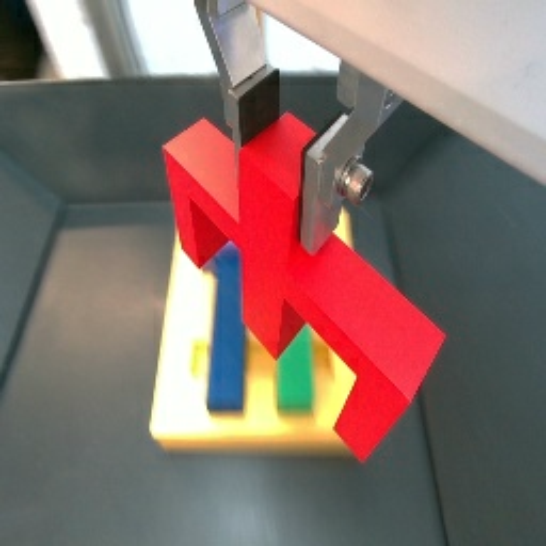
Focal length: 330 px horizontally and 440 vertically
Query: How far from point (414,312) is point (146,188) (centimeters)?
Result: 49.0 centimeters
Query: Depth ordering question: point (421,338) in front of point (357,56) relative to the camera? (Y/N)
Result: N
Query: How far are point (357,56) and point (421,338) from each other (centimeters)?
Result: 9.0 centimeters
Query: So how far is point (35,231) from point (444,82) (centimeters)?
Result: 59.2 centimeters
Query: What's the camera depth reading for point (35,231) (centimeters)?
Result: 50.8 centimeters
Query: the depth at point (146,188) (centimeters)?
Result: 53.8 centimeters
